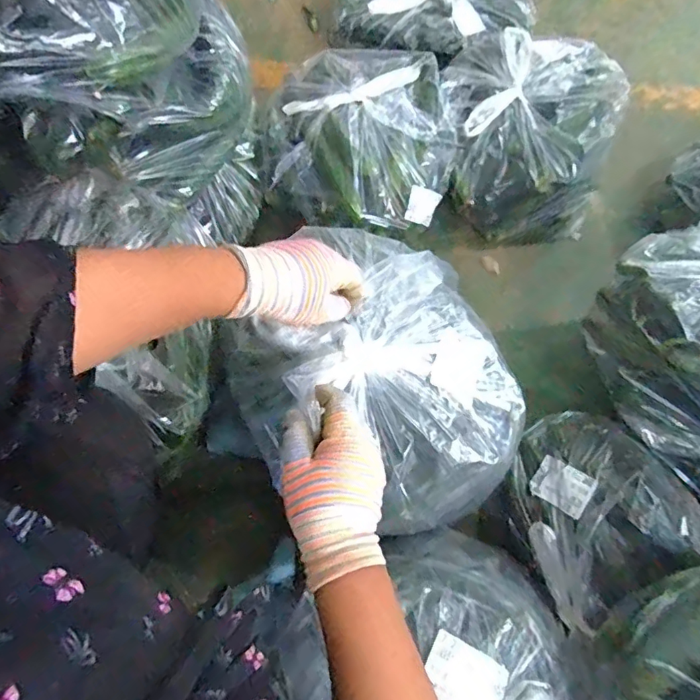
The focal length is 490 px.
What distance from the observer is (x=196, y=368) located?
0.522m

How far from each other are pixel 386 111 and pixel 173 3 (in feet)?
1.023

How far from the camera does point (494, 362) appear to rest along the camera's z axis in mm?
506

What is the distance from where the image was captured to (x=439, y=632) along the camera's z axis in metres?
0.434

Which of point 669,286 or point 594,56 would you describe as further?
point 594,56

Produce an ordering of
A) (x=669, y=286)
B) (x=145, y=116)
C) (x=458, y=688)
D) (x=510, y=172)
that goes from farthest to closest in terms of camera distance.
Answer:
(x=510, y=172) → (x=145, y=116) → (x=669, y=286) → (x=458, y=688)

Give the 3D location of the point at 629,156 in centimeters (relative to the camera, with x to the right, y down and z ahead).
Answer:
(52.3, -36.3, 91.0)

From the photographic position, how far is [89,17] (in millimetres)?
457

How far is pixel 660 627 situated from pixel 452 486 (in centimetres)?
20.8

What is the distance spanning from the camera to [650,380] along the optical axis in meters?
0.540

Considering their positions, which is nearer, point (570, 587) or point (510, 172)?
point (570, 587)

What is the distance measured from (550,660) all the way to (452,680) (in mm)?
103

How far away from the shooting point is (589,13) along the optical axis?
104.0 centimetres

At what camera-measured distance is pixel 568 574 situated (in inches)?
21.50

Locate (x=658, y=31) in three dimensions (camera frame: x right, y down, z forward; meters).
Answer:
(0.660, -0.681, 1.037)

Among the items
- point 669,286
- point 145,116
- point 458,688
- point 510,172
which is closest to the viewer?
point 458,688

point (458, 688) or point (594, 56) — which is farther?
point (594, 56)

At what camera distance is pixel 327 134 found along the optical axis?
0.713 m

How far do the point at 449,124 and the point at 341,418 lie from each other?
57.7 cm

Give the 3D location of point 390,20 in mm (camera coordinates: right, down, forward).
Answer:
(73, -599, 885)

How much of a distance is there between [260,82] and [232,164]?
0.813 feet

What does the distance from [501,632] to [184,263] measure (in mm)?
411

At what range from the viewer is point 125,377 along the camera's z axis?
18.47 inches
